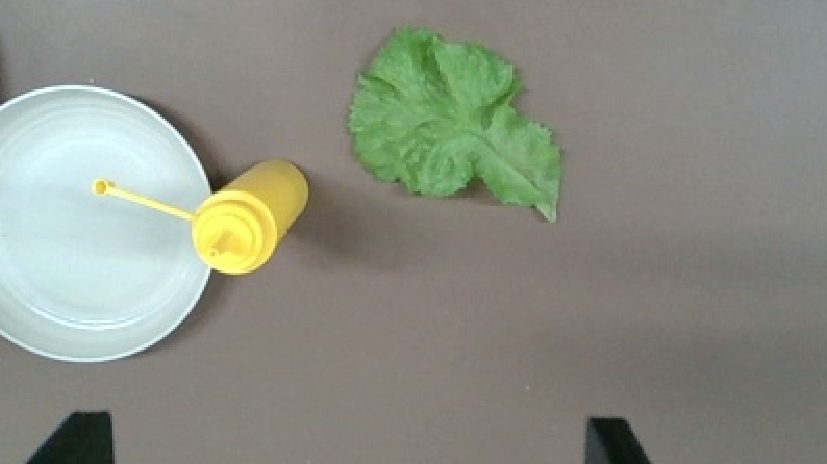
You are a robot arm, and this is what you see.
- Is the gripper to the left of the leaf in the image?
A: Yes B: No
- A
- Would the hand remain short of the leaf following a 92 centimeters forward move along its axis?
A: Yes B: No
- B
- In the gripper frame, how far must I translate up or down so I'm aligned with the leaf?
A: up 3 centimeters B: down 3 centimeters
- A
